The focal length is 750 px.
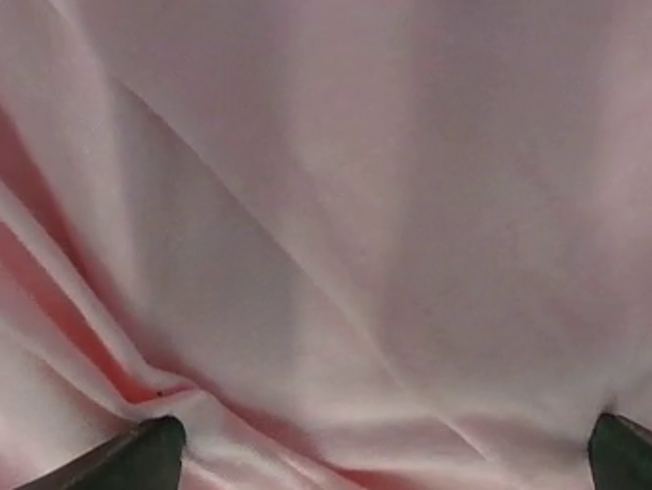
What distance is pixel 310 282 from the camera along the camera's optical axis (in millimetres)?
125

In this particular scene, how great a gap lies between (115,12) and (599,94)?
0.220ft

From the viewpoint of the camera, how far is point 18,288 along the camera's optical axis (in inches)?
4.82

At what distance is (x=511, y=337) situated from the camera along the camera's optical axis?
12.7cm

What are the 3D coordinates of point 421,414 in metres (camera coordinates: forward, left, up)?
(0.133, -0.017, -0.031)

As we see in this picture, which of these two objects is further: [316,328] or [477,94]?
[316,328]

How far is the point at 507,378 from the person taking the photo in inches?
5.11

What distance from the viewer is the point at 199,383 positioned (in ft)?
0.435

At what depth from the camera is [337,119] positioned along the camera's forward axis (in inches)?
4.39

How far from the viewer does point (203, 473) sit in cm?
14.5

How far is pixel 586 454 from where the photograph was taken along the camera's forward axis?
0.455 feet

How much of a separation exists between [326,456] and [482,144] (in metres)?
0.065

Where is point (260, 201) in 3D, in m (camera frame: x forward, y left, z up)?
(0.117, 0.010, 0.006)

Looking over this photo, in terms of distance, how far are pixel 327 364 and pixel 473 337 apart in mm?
26

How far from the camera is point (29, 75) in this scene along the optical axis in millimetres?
110

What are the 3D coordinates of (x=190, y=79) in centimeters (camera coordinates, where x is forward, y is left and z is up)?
(10.8, 1.8, 2.2)

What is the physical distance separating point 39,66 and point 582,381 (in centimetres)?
9.9

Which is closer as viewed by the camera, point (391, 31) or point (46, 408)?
point (391, 31)

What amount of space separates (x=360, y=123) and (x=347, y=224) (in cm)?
1.7

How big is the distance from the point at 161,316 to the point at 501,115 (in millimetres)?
63

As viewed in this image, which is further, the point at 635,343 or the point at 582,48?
the point at 635,343
